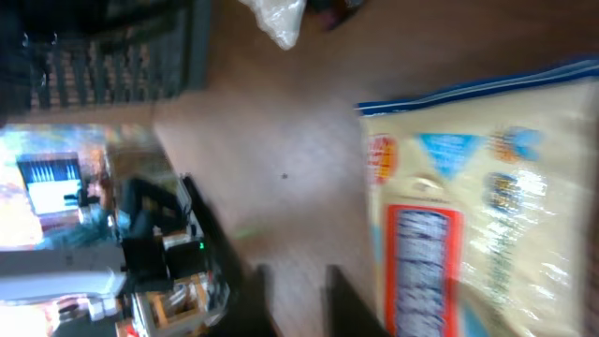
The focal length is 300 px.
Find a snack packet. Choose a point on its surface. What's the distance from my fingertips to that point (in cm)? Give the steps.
Where the fingertips would meet: pixel (296, 278), depth ~ 9.5 cm
Snack packet: pixel (481, 171), depth ~ 18.0 cm
Ahead = object depth - fingertip depth = 18.0 - 9.5 = 8.5 cm
Right of the fingertips ~ 11.1 cm
Down from the fingertips ~ -3.2 cm
Distance = sqrt(ahead**2 + right**2 + down**2) = sqrt(8.5**2 + 11.1**2 + (-3.2)**2) = 14.3 cm
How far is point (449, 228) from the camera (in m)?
0.201
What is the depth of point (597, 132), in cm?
13.9
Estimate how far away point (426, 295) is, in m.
0.221
